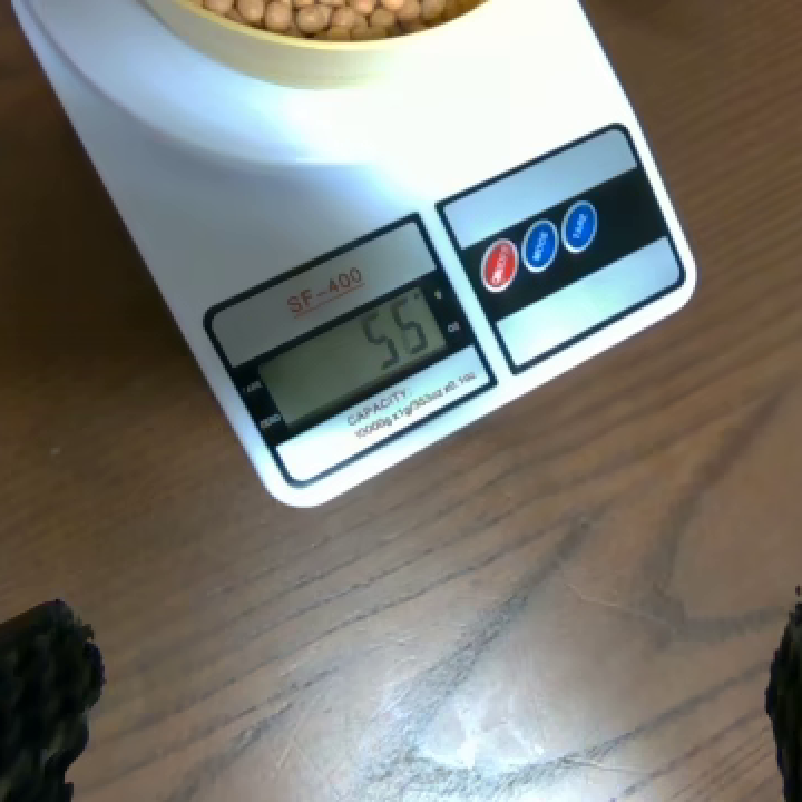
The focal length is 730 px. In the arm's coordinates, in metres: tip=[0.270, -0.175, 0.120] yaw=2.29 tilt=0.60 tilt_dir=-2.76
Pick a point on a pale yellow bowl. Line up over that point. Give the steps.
Pale yellow bowl: pixel (288, 59)
Spot straight below the gripper: (348, 556)
Offset right in the image: about -0.022 m
Offset up in the image: about 0.112 m
Image right, in the arm's axes = (cos(yaw), sin(yaw)) = (cos(2.29), sin(2.29)) = (-0.659, 0.752)
Image up, in the arm's axes = (-sin(yaw), cos(yaw)) = (-0.752, -0.659)
Move = offset right * image right + offset up * image up = -0.022 * (-0.659, 0.752) + 0.112 * (-0.752, -0.659) = (-0.070, -0.090) m
Goal = tip + move = (0.270, -0.175) + (-0.070, -0.090) = (0.200, -0.265) m
Length of the move = sqrt((-0.070)^2 + (-0.090)^2) = 0.114 m
Lined up already (within 0.02 m)? 0.114 >= 0.02, so no
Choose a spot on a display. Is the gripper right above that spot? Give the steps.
Display: pixel (353, 357)
Spot straight below the gripper: (348, 556)
Offset right in the image: about -0.002 m
Offset up in the image: about 0.057 m
Image right, in the arm's axes = (cos(yaw), sin(yaw)) = (cos(2.29), sin(2.29)) = (-0.659, 0.752)
Image up, in the arm's axes = (-sin(yaw), cos(yaw)) = (-0.752, -0.659)
Move = offset right * image right + offset up * image up = -0.002 * (-0.659, 0.752) + 0.057 * (-0.752, -0.659) = (-0.042, -0.039) m
Goal = tip + move = (0.270, -0.175) + (-0.042, -0.039) = (0.228, -0.214) m
Length of the move = sqrt((-0.042)^2 + (-0.039)^2) = 0.057 m
Lined up (within 0.02 m)? 0.057 >= 0.02, so no
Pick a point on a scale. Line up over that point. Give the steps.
Scale: pixel (406, 235)
Spot straight below the gripper: (348, 556)
Offset right in the image: about 0.013 m
Offset up in the image: about 0.092 m
Image right, in the arm's axes = (cos(yaw), sin(yaw)) = (cos(2.29), sin(2.29)) = (-0.659, 0.752)
Image up, in the arm's axes = (-sin(yaw), cos(yaw)) = (-0.752, -0.659)
Move = offset right * image right + offset up * image up = 0.013 * (-0.659, 0.752) + 0.092 * (-0.752, -0.659) = (-0.078, -0.051) m
Goal = tip + move = (0.270, -0.175) + (-0.078, -0.051) = (0.192, -0.226) m
Length of the move = sqrt((-0.078)^2 + (-0.051)^2) = 0.093 m
Lined up already (within 0.02 m)? 0.093 >= 0.02, so no
